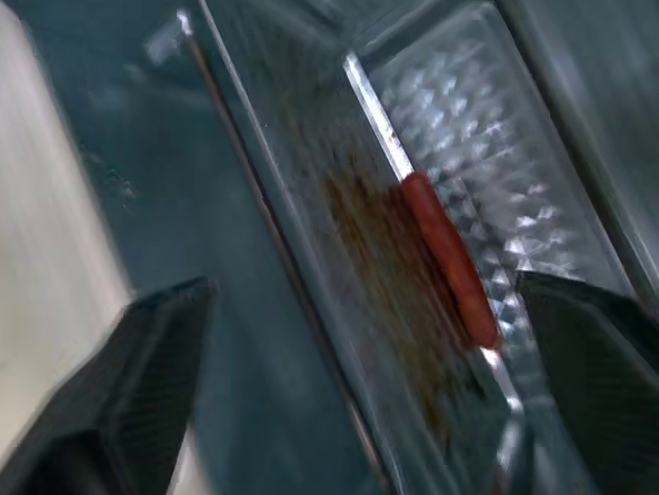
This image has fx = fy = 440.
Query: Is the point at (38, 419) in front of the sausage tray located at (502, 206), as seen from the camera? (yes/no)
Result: yes
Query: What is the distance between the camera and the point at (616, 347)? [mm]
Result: Close to 69 mm.
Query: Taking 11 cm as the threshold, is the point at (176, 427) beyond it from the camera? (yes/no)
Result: no
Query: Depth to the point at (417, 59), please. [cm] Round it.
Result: I'd estimate 35 cm.
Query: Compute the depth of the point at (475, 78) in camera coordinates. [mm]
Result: 331 mm.
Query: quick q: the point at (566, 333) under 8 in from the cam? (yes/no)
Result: yes
